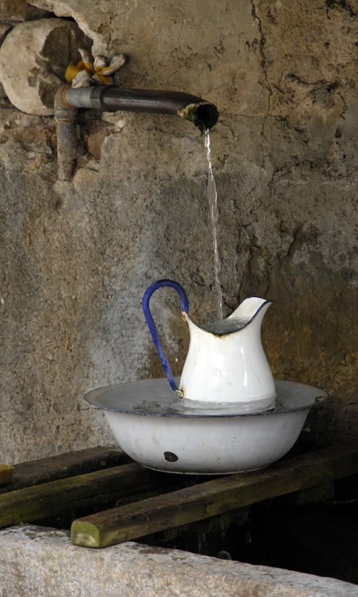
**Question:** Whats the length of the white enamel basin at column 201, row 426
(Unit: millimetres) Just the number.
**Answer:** 339

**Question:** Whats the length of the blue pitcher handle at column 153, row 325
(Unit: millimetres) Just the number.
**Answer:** 180

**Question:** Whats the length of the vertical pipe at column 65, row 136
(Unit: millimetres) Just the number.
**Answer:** 187

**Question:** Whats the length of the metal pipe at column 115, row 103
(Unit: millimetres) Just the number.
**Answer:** 292

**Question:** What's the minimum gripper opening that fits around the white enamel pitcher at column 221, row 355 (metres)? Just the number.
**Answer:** 0.208

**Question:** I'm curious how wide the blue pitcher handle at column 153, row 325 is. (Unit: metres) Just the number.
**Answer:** 0.068

